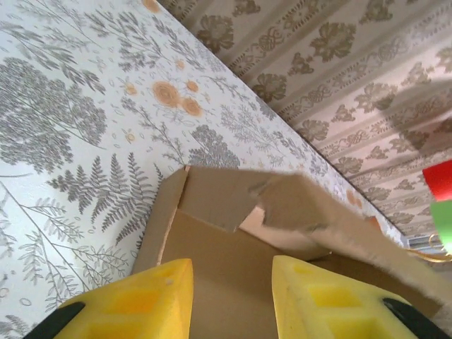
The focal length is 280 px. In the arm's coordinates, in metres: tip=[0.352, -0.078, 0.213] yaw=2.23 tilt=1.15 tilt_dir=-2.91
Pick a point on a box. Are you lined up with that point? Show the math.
Box: at (227, 219)
Going straight down, the gripper lands at: (68, 305)
Offset right in the picture ≈ 0.051 m
Offset up in the picture ≈ 0.046 m
Picture right, in the arm's axes = (cos(yaw), sin(yaw)) = (cos(2.23), sin(2.23)) = (-0.612, 0.790)
Picture up, in the arm's axes = (-sin(yaw), cos(yaw)) = (-0.790, -0.612)
Move = offset right × picture right + offset up × picture up = 0.051 × (-0.612, 0.790) + 0.046 × (-0.790, -0.612) = (-0.068, 0.012) m
New position = tip + move = (0.352, -0.078) + (-0.068, 0.012) = (0.284, -0.066) m
Distance to move = √((-0.068)² + 0.012²) = 0.069 m
Lined up (within 0.02 m)? 0.069 ≥ 0.02, so no
